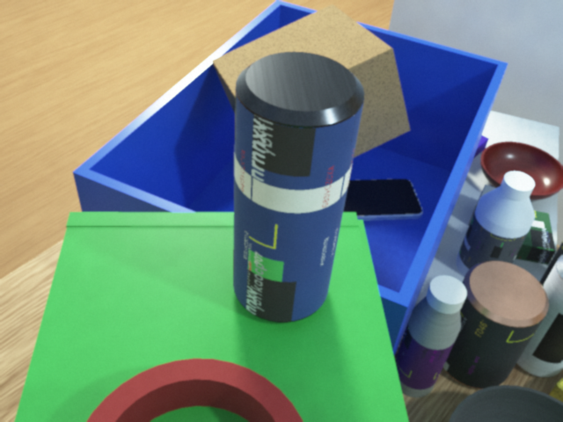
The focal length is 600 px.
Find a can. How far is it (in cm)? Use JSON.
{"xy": [291, 179], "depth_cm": 24.6}
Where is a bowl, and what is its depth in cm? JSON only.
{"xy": [525, 163], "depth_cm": 82.9}
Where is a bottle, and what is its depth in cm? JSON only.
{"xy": [430, 336], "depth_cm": 50.5}
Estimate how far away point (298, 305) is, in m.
0.306
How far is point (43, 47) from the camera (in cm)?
220.1
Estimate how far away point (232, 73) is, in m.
0.621
